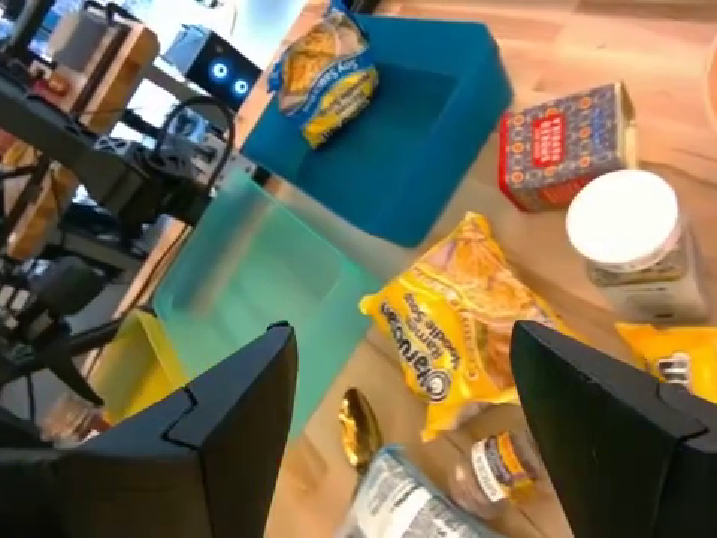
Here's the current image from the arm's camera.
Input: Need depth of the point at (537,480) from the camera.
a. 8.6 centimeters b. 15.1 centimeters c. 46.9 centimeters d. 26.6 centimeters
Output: d
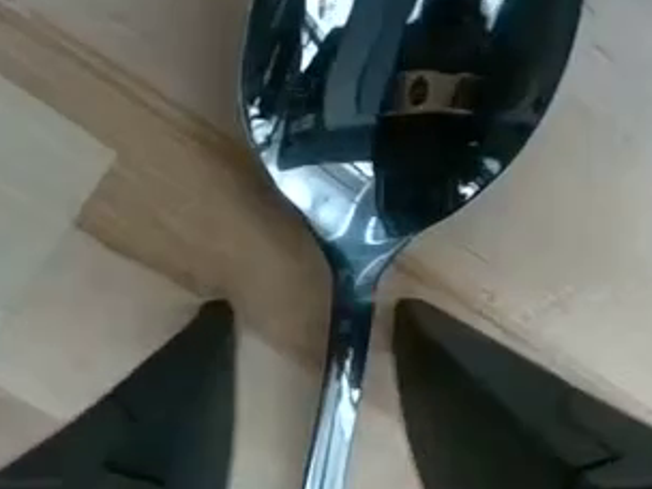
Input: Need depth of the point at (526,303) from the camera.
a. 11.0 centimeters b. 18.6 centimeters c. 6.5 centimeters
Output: a
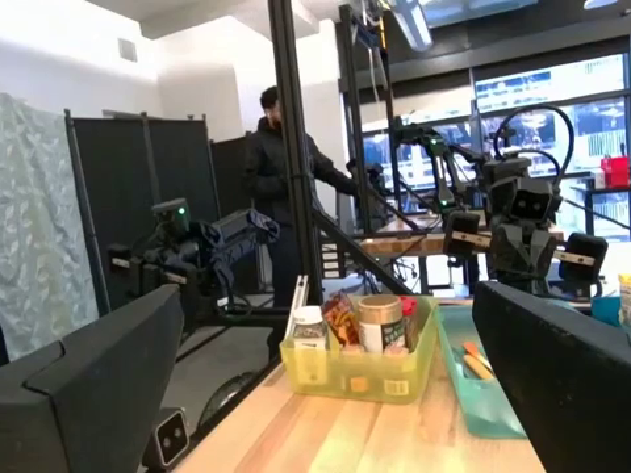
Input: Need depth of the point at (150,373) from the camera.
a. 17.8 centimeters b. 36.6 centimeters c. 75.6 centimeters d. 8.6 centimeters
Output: d
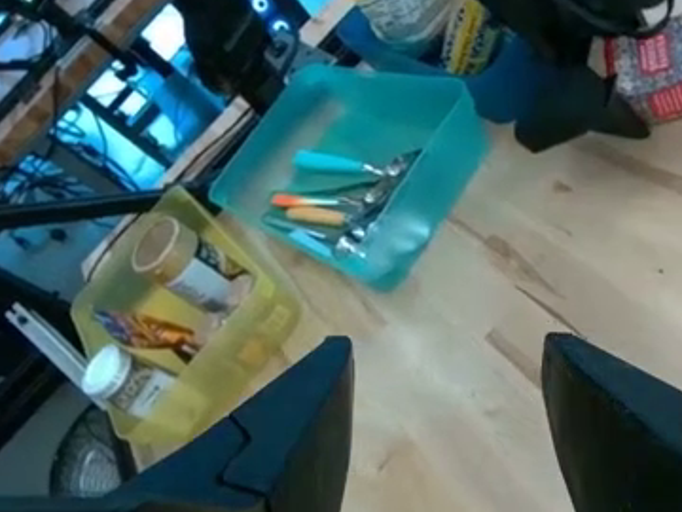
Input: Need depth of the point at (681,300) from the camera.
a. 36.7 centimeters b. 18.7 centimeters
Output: a
